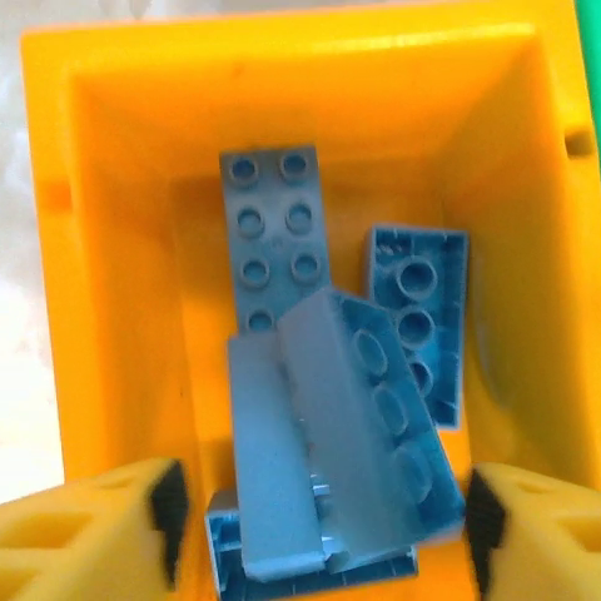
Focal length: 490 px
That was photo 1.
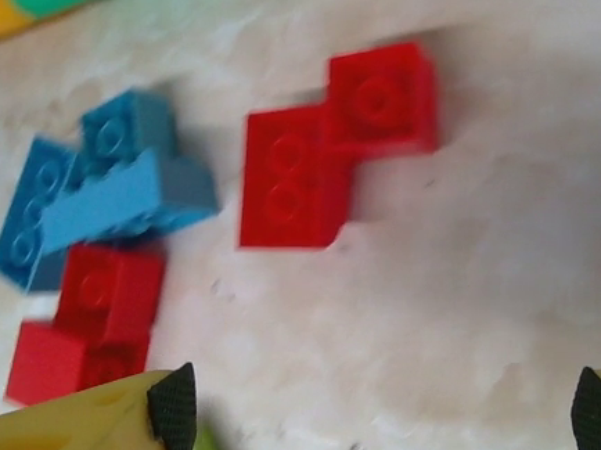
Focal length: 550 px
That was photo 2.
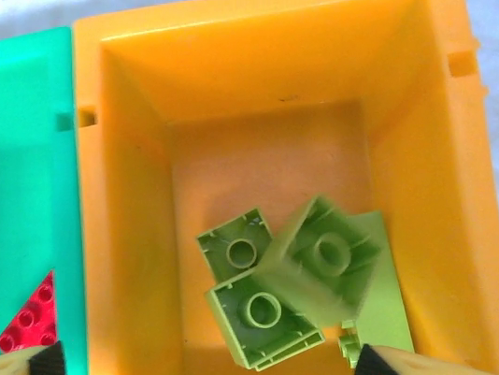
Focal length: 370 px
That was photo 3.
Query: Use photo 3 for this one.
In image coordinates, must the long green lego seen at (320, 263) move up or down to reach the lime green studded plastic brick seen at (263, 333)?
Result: down
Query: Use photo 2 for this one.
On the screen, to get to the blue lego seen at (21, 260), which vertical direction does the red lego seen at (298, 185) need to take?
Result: down
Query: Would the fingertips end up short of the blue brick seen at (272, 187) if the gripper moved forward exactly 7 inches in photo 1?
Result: nope
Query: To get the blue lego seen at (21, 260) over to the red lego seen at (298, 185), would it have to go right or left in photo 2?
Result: right
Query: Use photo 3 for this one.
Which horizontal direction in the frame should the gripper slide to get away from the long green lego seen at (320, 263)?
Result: left
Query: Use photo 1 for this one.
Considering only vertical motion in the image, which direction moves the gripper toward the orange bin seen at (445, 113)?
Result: up
